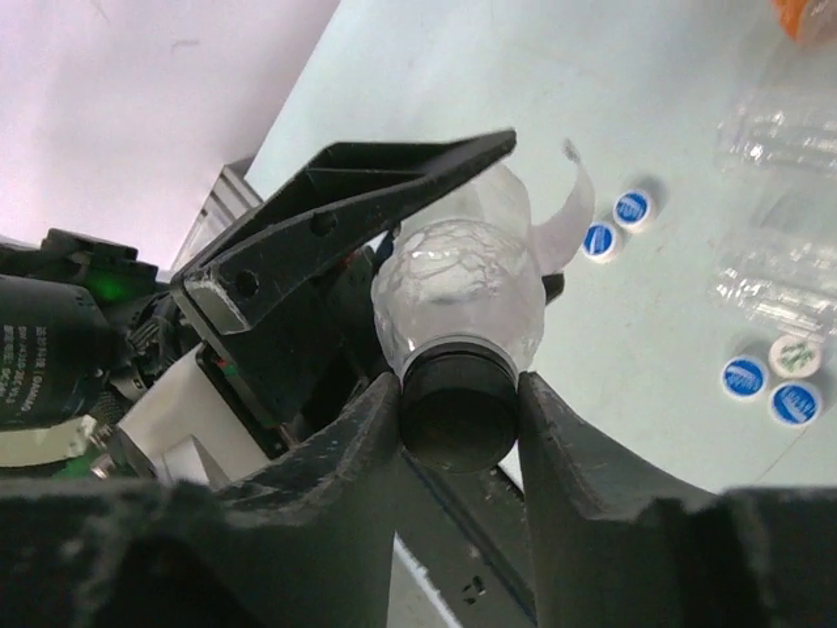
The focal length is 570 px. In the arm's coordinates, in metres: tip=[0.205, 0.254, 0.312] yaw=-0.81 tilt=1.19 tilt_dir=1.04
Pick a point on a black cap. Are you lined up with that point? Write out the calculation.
Black cap: pixel (459, 408)
Spot straight below the gripper: (459, 382)
Error right in the picture ≈ 0.009 m
Error up in the picture ≈ -0.008 m
Picture right, in the arm's axes = (cos(yaw), sin(yaw)) = (cos(-0.81), sin(-0.81)) = (0.689, -0.724)
Picture up, in the arm's axes = (-sin(yaw), cos(yaw)) = (0.724, 0.689)
Move = error right · picture right + error up · picture up = 0.009 · (0.689, -0.724) + (-0.008) · (0.724, 0.689) = (0.000, -0.012) m
Target = tip + move = (0.205, 0.254) + (0.000, -0.012) = (0.205, 0.242) m
Length of the move = √(0.000² + (-0.012)²) = 0.012 m
Lined up (within 0.02 m)? 0.012 < 0.02, so yes
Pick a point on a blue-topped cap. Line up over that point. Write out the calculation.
Blue-topped cap: pixel (794, 398)
Spot straight below the gripper: (459, 382)
Error right in the picture ≈ 0.056 m
Error up in the picture ≈ 0.008 m (as if seen from straight overhead; perspective puts the point's pixel below the landing spot)
Picture right, in the arm's axes = (cos(yaw), sin(yaw)) = (cos(-0.81), sin(-0.81)) = (0.689, -0.724)
Picture up, in the arm's axes = (-sin(yaw), cos(yaw)) = (0.724, 0.689)
Move = error right · picture right + error up · picture up = 0.056 · (0.689, -0.724) + 0.008 · (0.724, 0.689) = (0.044, -0.035) m
Target = tip + move = (0.205, 0.254) + (0.044, -0.035) = (0.249, 0.219) m
Length of the move = √(0.044² + (-0.035)²) = 0.056 m
Lined up to begin with (within 0.02 m)? 0.056 ≥ 0.02, so no
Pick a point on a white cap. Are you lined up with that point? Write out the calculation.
White cap: pixel (794, 352)
Spot straight below the gripper: (459, 382)
Error right in the picture ≈ 0.060 m
Error up in the picture ≈ 0.038 m
Picture right, in the arm's axes = (cos(yaw), sin(yaw)) = (cos(-0.81), sin(-0.81)) = (0.689, -0.724)
Picture up, in the arm's axes = (-sin(yaw), cos(yaw)) = (0.724, 0.689)
Move = error right · picture right + error up · picture up = 0.060 · (0.689, -0.724) + 0.038 · (0.724, 0.689) = (0.069, -0.017) m
Target = tip + move = (0.205, 0.254) + (0.069, -0.017) = (0.274, 0.237) m
Length of the move = √(0.069² + (-0.017)²) = 0.071 m
Lined up (within 0.02 m)? 0.071 ≥ 0.02, so no
